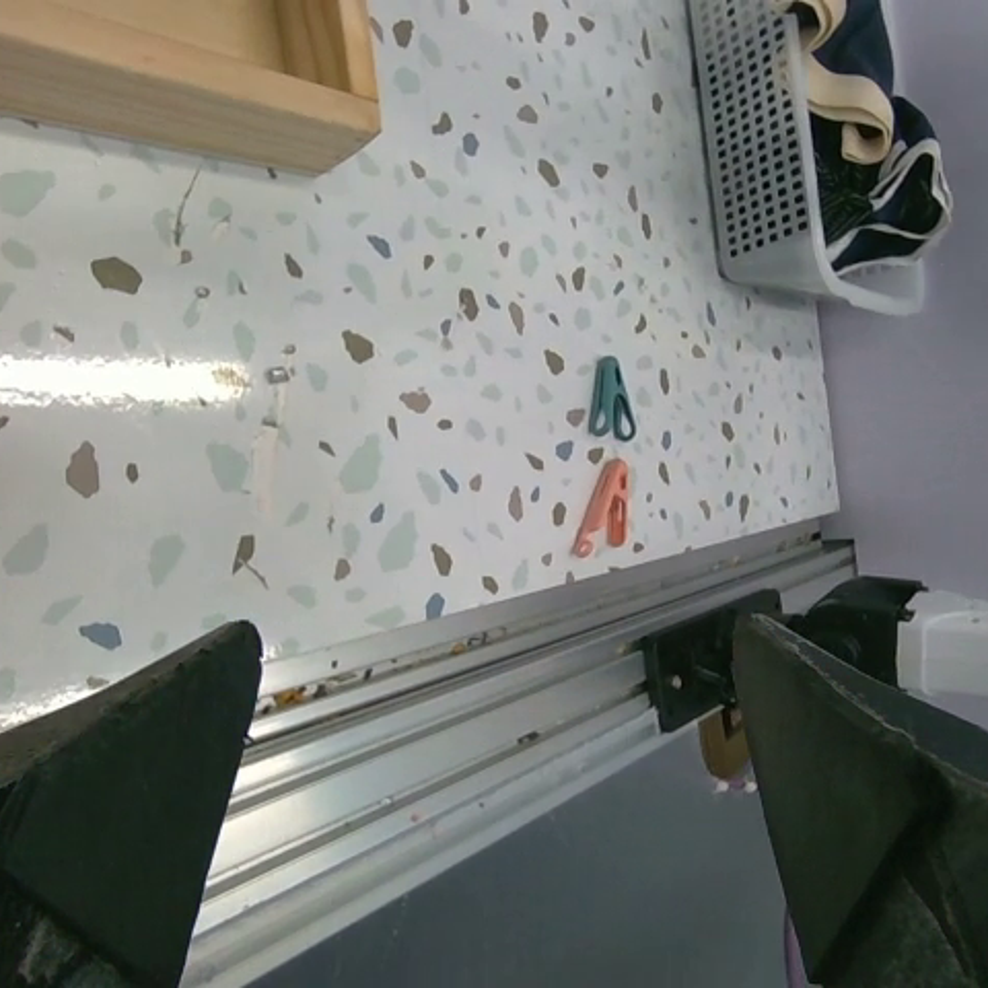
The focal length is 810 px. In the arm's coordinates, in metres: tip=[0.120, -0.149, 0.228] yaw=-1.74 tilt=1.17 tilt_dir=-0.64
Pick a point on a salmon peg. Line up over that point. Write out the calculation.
Salmon peg: pixel (608, 505)
Spot straight below the gripper: (79, 614)
Offset right in the image ≈ 0.314 m
Offset up in the image ≈ 0.069 m
Image right, in the arm's axes = (cos(yaw), sin(yaw)) = (cos(-1.74), sin(-1.74)) = (-0.168, -0.986)
Image up, in the arm's axes = (-sin(yaw), cos(yaw)) = (0.986, -0.168)
Move = offset right × image right + offset up × image up = 0.314 × (-0.168, -0.986) + 0.069 × (0.986, -0.168) = (0.015, -0.321) m
New position = tip + move = (0.120, -0.149) + (0.015, -0.321) = (0.135, -0.470) m
Distance to move = √(0.015² + (-0.321)²) = 0.321 m
Already lined up (within 0.02 m)? 0.321 ≥ 0.02, so no
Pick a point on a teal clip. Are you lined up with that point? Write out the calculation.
Teal clip: pixel (608, 416)
Spot straight below the gripper: (79, 614)
Offset right in the image ≈ 0.314 m
Offset up in the image ≈ 0.129 m
Image right, in the arm's axes = (cos(yaw), sin(yaw)) = (cos(-1.74), sin(-1.74)) = (-0.168, -0.986)
Image up, in the arm's axes = (-sin(yaw), cos(yaw)) = (0.986, -0.168)
Move = offset right × image right + offset up × image up = 0.314 × (-0.168, -0.986) + 0.129 × (0.986, -0.168) = (0.074, -0.331) m
New position = tip + move = (0.120, -0.149) + (0.074, -0.331) = (0.194, -0.480) m
Distance to move = √(0.074² + (-0.331)²) = 0.339 m
Lined up (within 0.02 m)? 0.339 ≥ 0.02, so no
